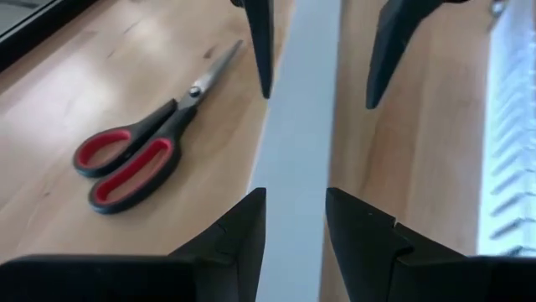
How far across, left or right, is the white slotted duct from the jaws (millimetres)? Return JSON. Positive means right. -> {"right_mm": 114}
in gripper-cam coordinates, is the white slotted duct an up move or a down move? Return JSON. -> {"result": "down"}
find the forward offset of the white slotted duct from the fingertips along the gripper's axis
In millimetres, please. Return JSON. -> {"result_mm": 22}
